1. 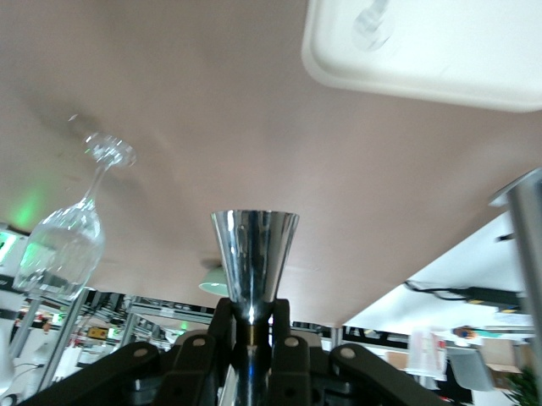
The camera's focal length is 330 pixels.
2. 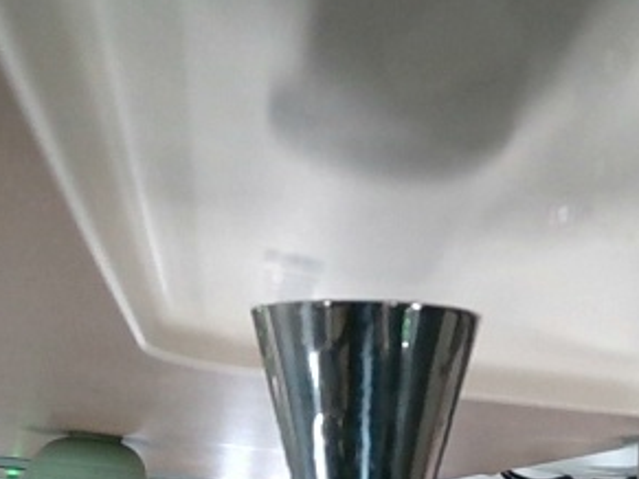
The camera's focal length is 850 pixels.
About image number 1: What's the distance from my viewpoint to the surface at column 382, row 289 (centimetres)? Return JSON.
{"estimate_cm": 86.2}
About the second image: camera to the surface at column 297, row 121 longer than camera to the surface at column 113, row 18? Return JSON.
{"estimate": true}
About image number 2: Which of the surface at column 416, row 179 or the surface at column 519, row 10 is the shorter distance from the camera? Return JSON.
{"estimate": "surface at column 519, row 10"}
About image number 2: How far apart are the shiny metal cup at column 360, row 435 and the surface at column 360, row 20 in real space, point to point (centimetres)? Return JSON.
{"estimate_cm": 6.2}
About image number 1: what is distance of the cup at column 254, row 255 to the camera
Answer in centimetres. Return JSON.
{"estimate_cm": 13.5}
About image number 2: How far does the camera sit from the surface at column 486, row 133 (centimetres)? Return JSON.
{"estimate_cm": 14.6}
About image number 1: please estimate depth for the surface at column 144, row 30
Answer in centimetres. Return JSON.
{"estimate_cm": 27.5}
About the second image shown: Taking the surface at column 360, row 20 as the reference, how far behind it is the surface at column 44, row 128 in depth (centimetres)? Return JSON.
{"estimate_cm": 4.9}
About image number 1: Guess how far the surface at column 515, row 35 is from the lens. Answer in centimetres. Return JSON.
{"estimate_cm": 23.6}
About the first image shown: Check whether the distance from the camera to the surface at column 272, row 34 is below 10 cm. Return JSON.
{"estimate": false}
